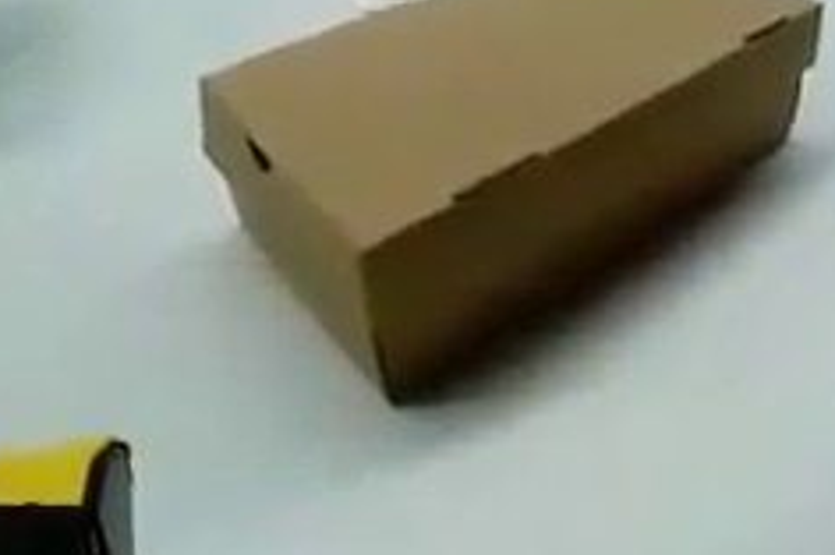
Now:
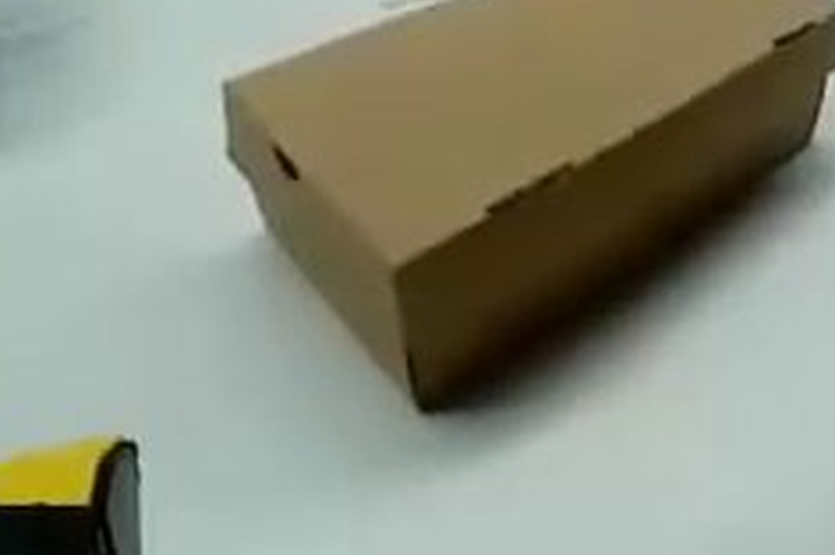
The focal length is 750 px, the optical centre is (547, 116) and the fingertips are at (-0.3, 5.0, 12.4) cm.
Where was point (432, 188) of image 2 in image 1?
[399, 176]
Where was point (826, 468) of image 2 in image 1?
[804, 462]
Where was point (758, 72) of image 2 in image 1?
[731, 67]
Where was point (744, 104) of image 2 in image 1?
[717, 100]
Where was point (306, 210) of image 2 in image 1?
[277, 202]
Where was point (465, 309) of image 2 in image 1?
[435, 298]
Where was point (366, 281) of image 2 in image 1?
[335, 270]
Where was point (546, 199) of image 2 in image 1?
[514, 189]
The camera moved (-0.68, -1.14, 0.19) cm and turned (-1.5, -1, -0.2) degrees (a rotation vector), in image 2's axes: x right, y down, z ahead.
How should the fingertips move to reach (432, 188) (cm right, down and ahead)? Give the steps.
Same point in image 1: (399, 176)
Lens distortion: small
With the camera's turn undone = (399, 176) rotated by (1.5, 1, 0.2) degrees = (413, 156)
Disparity in y = 156 − 188 = -32 px
Pixels from centre = 156 − 116 = 40 px
Depth = (focal length × move down − pixels from centre × move ahead) / disparity = (750 × (-1.14) − 40 × 0.19) / (-32) = (-855 − 7.6) / (-32) = -862.6 / (-32) = 27.0 cm
Right of the camera = (x − centre x) × depth / focal length = (432 − 547) × 27.0 / 750 = -4.1 cm
Down from the camera = (y − centre y) × depth / focal length = (188 − 116) × 27.0 / 750 = 2.6 cm
From the fingertips = (right, down, depth) − fingertips = (-4.1, 2.6, 27.0) − (-0.3, 5.0, 12.4) = (-3.8, -2.4, 14.6) cm
Between the fingers? no
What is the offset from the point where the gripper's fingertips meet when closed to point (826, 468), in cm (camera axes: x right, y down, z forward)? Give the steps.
Same point in image 1: (804, 462)
Lens distortion: too large to triangulate
Estimated depth ≈ 26.0 cm
Right of the camera ≈ 11.1 cm
Down from the camera ≈ 14.0 cm
From the fingertips = (right, down, depth) − fingertips = (11.1, 14.0, 26.0) − (-0.3, 5.0, 12.4) = (11.4, 9.0, 13.6) cm
Between the fingers? no
